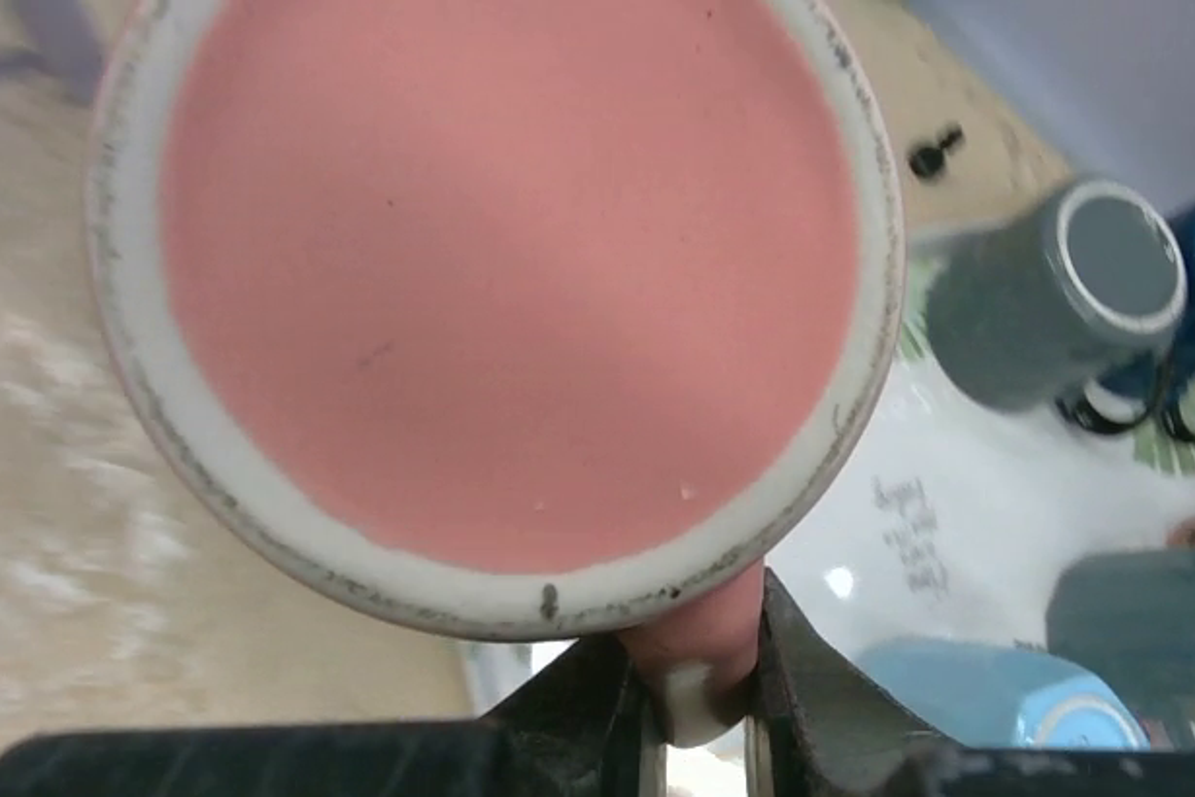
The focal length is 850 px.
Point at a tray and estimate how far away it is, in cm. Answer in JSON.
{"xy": [935, 535], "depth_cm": 41.0}
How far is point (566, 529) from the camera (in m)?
0.067
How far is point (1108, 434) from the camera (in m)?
0.431
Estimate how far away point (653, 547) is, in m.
0.068
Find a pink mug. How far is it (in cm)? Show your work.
Pixel: (500, 292)
Edge pixels: (121, 371), (885, 371)
Size in pixels = 885 − 121 = 764 px
Real size ≈ 6.0 cm
Distance = focal length × real size / size in pixels = 850 × 6.0 / 764 = 6.7 cm
